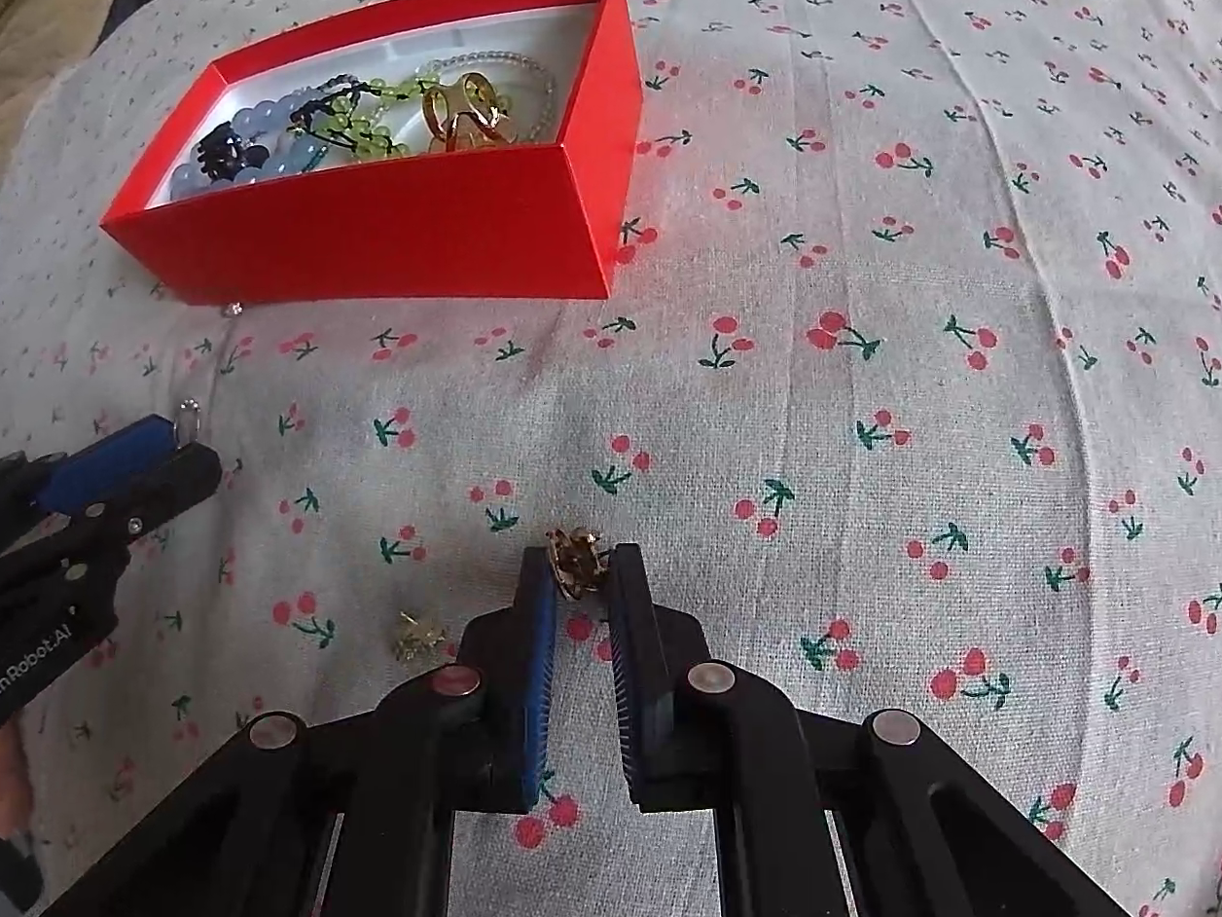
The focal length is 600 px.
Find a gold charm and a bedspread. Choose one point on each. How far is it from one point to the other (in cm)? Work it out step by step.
Gold charm: pixel (578, 568), depth ≈ 12.2 cm
Bedspread: pixel (961, 383), depth ≈ 12.4 cm
Gap in the image plane ≈ 10.0 cm
Depth gap = 12.4 - 12.2 = 0.2 cm
Distance = √(gap in the image plane² + depth gap²) = √(10.0² + 0.2²) = 10.0 cm
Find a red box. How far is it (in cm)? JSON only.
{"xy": [523, 220], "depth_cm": 13.6}
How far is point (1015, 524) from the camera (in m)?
0.107
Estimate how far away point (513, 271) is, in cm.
15.6
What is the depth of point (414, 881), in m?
0.043
